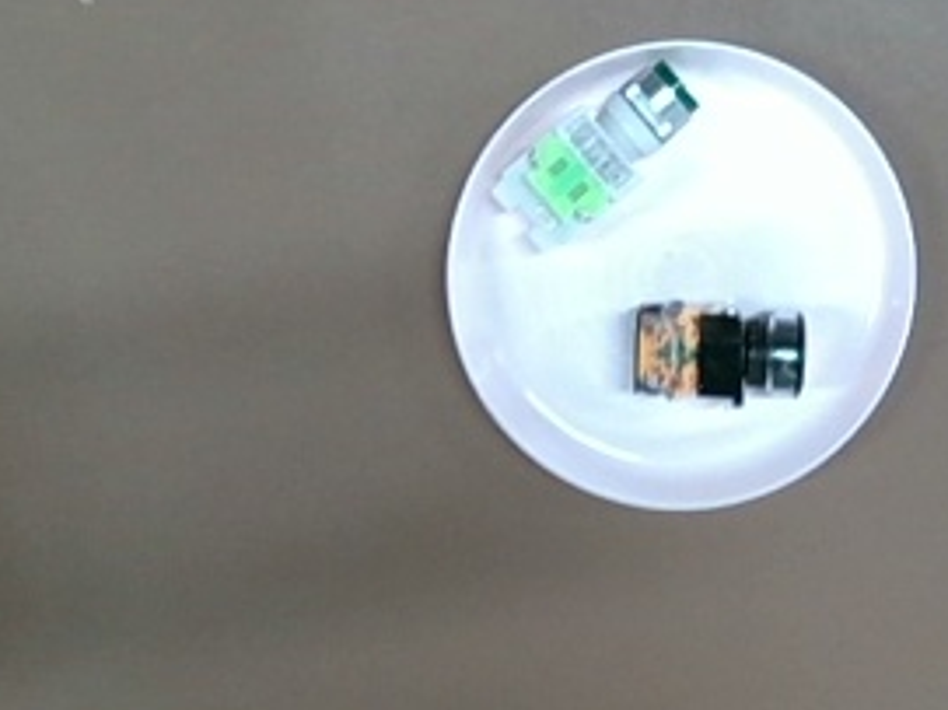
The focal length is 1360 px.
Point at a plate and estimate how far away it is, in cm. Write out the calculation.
Position in the image: (774, 211)
Edge pixels: (446, 276), (914, 276)
Apparent span = 914 - 446 = 468 px
Actual span ≈ 18.6 cm
Depth = focal length * actual span / apparent span = 1360 * 18.6 / 468 = 54.1 cm
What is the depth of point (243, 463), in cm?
56.3
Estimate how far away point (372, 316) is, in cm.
54.9
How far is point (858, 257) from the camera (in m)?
0.543
